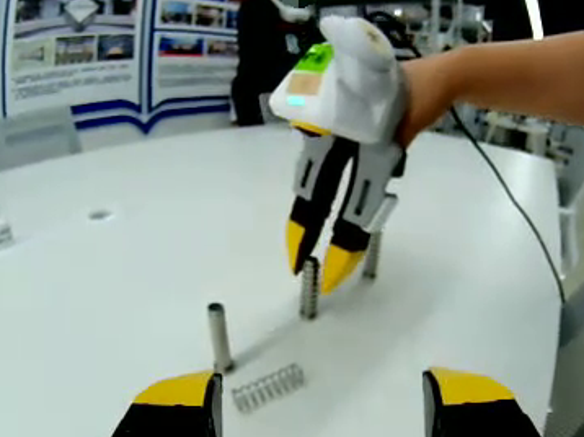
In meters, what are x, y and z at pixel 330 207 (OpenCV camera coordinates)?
(0.032, -0.009, 0.285)

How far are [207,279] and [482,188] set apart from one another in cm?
67.1

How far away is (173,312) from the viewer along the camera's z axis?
0.295 m

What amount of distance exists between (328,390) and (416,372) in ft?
0.234

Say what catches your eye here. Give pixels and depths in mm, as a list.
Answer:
- loose spring [268, 387]: 218 mm

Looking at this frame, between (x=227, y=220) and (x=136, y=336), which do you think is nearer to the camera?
(x=136, y=336)

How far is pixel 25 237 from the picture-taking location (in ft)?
1.312

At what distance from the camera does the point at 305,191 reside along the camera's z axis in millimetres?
278

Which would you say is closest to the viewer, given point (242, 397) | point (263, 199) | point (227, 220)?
point (242, 397)

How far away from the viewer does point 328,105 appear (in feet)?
0.609

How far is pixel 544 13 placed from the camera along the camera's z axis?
3113 millimetres

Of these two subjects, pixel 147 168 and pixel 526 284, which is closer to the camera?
pixel 526 284

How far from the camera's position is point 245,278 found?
35.7 centimetres

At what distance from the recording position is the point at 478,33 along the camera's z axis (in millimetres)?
2600

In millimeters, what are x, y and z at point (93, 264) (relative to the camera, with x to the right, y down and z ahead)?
(-232, 54, 355)

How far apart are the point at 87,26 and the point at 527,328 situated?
2341 millimetres

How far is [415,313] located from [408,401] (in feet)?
0.360

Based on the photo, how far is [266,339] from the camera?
0.890ft
